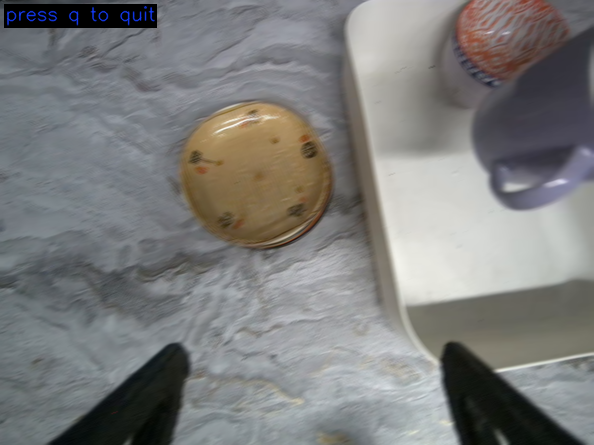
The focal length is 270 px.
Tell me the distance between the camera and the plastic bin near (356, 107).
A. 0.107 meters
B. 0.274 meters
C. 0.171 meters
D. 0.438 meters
B.

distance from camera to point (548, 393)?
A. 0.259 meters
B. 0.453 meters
A.

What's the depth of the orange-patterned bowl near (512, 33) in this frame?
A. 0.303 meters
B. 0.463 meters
A.

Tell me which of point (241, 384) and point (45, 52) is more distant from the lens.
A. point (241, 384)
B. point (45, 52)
B.

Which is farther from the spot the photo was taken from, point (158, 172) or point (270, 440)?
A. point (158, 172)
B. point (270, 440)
A.

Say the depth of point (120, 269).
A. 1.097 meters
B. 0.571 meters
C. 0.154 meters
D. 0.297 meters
D.

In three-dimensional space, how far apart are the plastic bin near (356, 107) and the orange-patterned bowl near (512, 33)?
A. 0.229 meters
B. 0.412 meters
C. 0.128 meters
A.

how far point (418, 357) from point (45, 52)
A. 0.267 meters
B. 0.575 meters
B.

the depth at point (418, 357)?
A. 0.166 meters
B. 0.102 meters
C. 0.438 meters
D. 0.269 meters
D.

